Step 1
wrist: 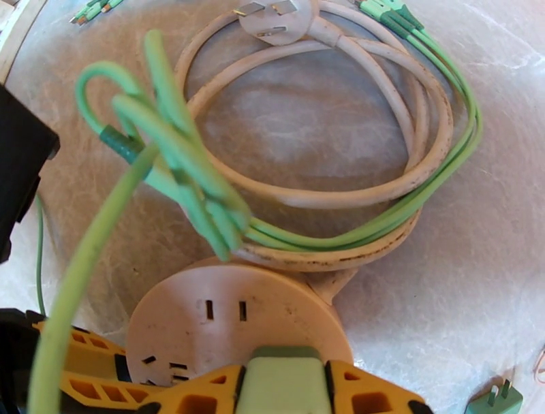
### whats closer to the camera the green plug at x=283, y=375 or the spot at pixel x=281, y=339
the green plug at x=283, y=375

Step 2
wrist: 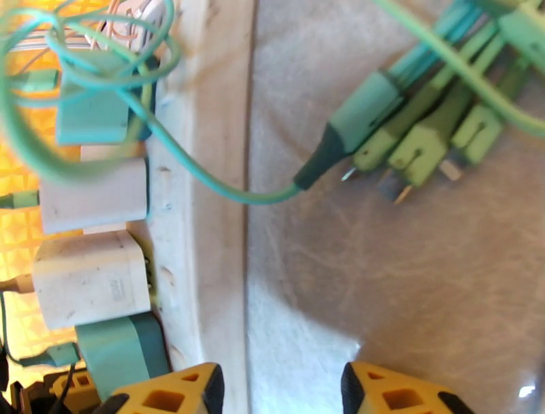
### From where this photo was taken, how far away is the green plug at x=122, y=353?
11.5 centimeters

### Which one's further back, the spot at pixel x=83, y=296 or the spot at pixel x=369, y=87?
the spot at pixel x=83, y=296

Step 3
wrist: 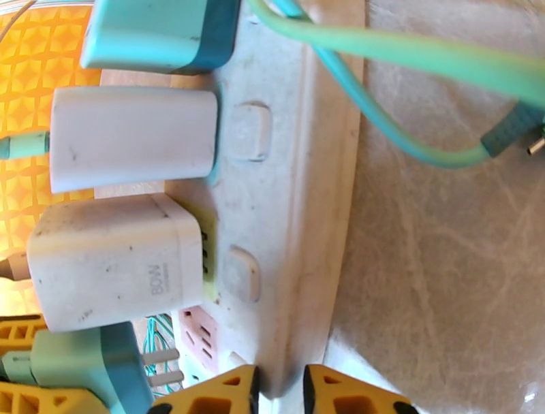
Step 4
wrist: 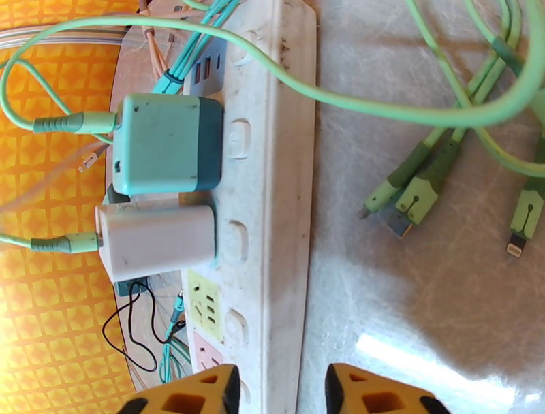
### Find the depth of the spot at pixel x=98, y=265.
52.6 centimeters

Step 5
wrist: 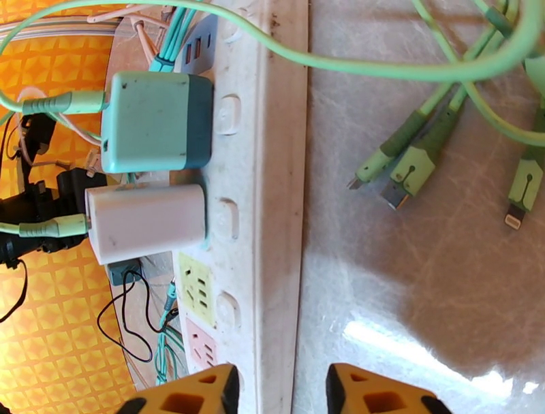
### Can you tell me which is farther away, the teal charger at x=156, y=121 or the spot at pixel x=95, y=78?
the spot at pixel x=95, y=78

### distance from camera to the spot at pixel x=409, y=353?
9.9 centimeters

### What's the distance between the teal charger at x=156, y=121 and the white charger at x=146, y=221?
3.9 centimeters

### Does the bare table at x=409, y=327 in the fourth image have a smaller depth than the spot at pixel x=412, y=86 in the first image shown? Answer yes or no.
yes

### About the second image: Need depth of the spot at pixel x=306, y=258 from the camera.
10.3 centimeters

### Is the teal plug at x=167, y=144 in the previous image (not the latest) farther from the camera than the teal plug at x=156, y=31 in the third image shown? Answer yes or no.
yes

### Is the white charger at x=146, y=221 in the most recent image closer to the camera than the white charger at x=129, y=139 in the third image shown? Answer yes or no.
no

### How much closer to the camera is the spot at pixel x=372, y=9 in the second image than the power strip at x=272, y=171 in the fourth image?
3.5 centimeters

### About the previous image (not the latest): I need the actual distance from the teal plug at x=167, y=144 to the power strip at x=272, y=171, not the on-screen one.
4.3 centimeters

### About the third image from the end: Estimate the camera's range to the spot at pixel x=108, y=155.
6.2 centimeters

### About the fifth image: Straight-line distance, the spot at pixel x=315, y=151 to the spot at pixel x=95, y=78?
57.7 centimeters

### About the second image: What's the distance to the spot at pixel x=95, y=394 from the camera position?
12.0 centimeters

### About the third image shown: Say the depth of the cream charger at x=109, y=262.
6.8 centimeters

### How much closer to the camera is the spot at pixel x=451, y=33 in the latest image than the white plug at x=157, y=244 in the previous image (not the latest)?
4.2 centimeters

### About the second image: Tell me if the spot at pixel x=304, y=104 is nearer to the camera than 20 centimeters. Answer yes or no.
yes

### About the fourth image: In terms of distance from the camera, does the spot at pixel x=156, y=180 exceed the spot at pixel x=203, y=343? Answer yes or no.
no

